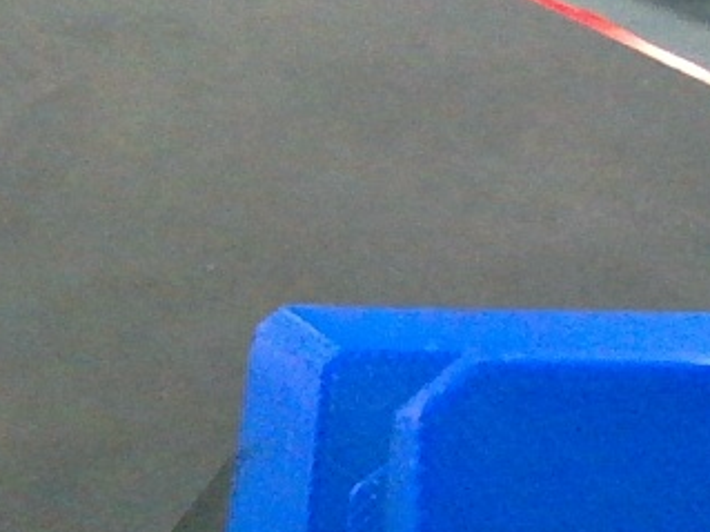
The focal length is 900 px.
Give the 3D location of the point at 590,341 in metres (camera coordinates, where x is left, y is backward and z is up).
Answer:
(-0.017, -0.064, -0.005)

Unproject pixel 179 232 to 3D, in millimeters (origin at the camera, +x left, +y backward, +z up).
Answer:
(103, -546, 20)

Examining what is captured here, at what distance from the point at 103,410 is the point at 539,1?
69.5 centimetres

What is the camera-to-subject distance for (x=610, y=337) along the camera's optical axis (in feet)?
0.214

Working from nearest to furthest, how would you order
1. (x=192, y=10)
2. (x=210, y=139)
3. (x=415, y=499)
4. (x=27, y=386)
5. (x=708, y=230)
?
(x=415, y=499), (x=27, y=386), (x=708, y=230), (x=210, y=139), (x=192, y=10)

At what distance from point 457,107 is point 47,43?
15.17 inches

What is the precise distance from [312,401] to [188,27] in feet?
2.787

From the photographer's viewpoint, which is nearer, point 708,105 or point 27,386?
point 27,386

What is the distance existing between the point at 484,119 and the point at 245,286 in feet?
0.910

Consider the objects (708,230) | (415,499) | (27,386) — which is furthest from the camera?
(708,230)

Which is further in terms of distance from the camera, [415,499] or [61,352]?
[61,352]

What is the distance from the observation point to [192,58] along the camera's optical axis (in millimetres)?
797

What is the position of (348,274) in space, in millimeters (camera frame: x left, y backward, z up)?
(3, -505, -5)

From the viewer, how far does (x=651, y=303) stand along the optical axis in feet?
1.571

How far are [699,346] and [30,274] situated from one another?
0.489 m

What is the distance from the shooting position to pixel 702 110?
2.317ft

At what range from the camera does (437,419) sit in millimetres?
61

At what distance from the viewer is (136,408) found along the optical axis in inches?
16.41

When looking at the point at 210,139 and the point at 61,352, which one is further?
the point at 210,139

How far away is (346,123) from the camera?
684 mm

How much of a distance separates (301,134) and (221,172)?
0.267 feet

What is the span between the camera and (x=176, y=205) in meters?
0.573

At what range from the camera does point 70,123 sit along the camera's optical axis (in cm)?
68.3
